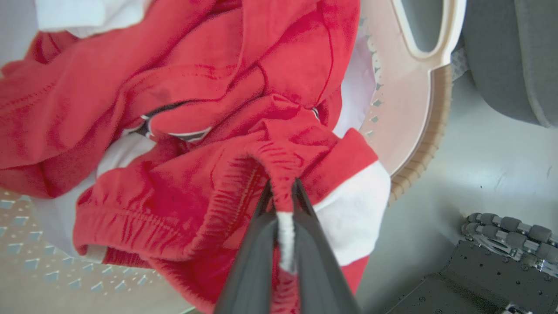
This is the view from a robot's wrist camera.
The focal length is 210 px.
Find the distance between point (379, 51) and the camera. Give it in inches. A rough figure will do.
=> 6 inches.
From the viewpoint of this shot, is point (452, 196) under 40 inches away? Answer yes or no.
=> Yes.
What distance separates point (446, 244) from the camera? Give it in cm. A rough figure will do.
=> 39 centimetres.
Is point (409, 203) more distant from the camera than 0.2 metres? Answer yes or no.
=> Yes.
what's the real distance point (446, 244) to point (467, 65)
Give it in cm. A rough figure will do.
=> 31 centimetres.
